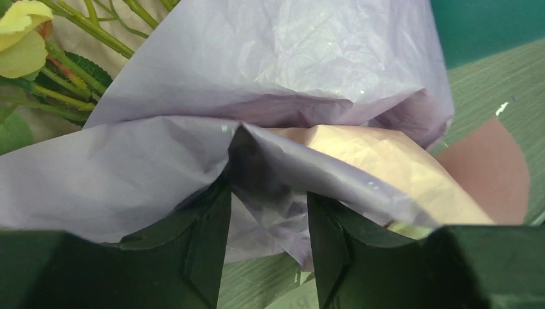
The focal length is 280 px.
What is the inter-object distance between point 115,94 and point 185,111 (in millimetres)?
23

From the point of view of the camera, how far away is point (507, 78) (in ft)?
1.057

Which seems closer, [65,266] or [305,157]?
[65,266]

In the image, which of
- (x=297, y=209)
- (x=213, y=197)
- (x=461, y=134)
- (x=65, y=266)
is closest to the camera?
(x=65, y=266)

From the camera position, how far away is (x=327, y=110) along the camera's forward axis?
104 mm

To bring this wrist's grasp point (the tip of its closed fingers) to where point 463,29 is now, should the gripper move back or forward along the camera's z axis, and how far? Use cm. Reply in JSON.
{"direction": "forward", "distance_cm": 3.1}

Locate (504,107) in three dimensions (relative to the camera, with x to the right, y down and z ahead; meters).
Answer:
(0.270, -0.057, 0.320)

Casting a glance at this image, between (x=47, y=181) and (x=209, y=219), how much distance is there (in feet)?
0.203

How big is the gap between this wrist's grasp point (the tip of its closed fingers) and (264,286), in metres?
0.086

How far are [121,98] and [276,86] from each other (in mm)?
52

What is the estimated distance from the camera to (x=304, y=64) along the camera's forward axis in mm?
94

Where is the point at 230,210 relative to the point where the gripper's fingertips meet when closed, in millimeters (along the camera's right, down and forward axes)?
(-20, 11, -3)

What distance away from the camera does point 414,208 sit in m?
0.097

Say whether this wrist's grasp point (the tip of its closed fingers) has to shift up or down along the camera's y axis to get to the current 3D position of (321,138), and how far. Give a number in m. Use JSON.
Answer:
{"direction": "up", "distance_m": 0.025}

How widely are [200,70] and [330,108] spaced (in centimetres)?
4.8

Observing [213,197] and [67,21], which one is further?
[67,21]

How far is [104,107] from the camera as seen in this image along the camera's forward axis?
0.317 feet

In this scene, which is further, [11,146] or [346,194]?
[11,146]

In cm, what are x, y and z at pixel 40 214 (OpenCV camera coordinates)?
(-8.5, 2.1, 10.1)

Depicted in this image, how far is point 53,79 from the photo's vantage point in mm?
137

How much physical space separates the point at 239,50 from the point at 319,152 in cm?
4.3

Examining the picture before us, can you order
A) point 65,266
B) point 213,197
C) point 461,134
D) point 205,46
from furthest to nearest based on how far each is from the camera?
point 461,134, point 213,197, point 205,46, point 65,266

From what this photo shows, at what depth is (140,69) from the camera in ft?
0.294

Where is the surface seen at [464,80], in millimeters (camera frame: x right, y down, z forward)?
(203, -80, 289)

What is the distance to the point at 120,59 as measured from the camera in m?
0.152

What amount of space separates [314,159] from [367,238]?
0.031m

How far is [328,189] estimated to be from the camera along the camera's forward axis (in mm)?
102
